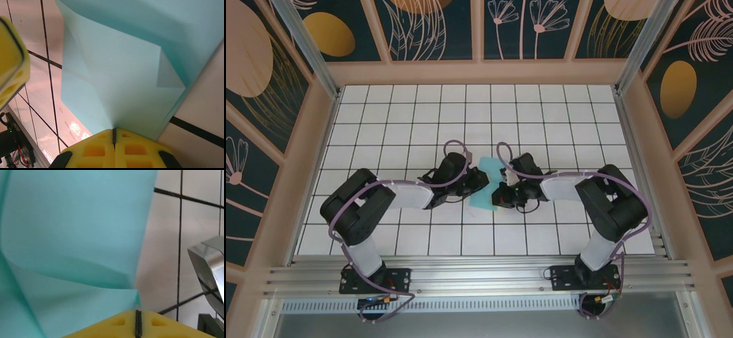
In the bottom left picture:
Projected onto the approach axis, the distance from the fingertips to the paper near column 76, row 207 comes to 0.05 metres.
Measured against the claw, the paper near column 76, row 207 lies left.
